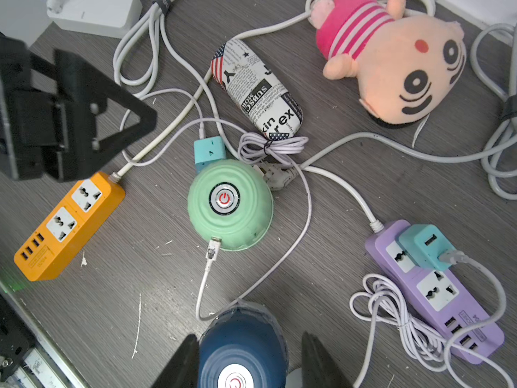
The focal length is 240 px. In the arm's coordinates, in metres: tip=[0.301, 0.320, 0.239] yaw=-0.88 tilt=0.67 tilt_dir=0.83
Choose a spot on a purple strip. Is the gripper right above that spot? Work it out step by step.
Purple strip: pixel (442, 289)
Going straight down, the gripper lands at: (273, 288)
Error right in the picture ≈ 0.189 m
Error up in the picture ≈ 0.004 m
Picture right, in the arm's axes = (cos(yaw), sin(yaw)) = (cos(-0.88), sin(-0.88)) = (0.637, -0.771)
Picture up, in the arm's axes = (-sin(yaw), cos(yaw)) = (0.771, 0.637)
Move = error right × picture right + error up × picture up = 0.189 × (0.637, -0.771) + 0.004 × (0.771, 0.637) = (0.123, -0.143) m
Goal = tip + move = (0.301, 0.320) + (0.123, -0.143) = (0.424, 0.177) m
Distance to move = √(0.123² + (-0.143)²) = 0.189 m
Lined up (within 0.02 m)? 0.189 ≥ 0.02, so no
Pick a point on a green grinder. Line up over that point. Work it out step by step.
Green grinder: pixel (231, 205)
Going straight down, the gripper lands at: (273, 288)
Error right in the picture ≈ -0.034 m
Error up in the picture ≈ 0.077 m
Picture right, in the arm's axes = (cos(yaw), sin(yaw)) = (cos(-0.88), sin(-0.88)) = (0.637, -0.771)
Picture up, in the arm's axes = (-sin(yaw), cos(yaw)) = (0.771, 0.637)
Move = error right × picture right + error up × picture up = -0.034 × (0.637, -0.771) + 0.077 × (0.771, 0.637) = (0.038, 0.075) m
Goal = tip + move = (0.301, 0.320) + (0.038, 0.075) = (0.339, 0.395) m
Distance to move = √(0.038² + 0.075²) = 0.084 m
Lined up before the move (within 0.02 m)? 0.084 ≥ 0.02, so no
